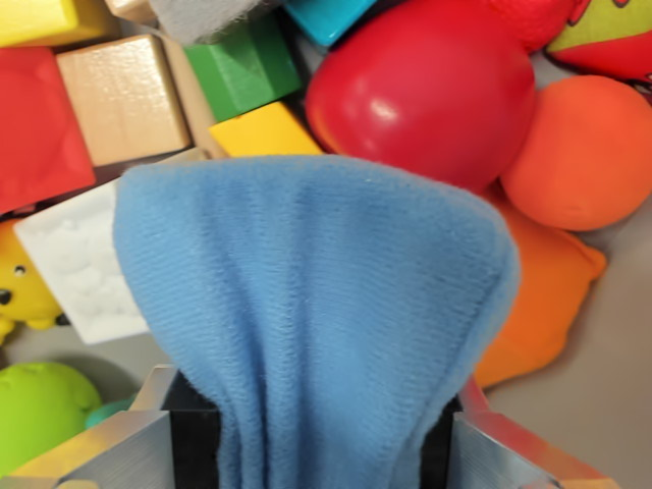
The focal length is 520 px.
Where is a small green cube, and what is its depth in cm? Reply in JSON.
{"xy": [246, 71], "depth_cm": 19.3}
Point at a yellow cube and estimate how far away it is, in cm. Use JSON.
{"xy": [268, 129], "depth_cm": 19.8}
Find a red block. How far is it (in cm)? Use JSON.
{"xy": [44, 155], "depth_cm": 19.9}
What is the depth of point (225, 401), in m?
0.09
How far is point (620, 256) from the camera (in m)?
0.22
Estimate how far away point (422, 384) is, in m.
0.08
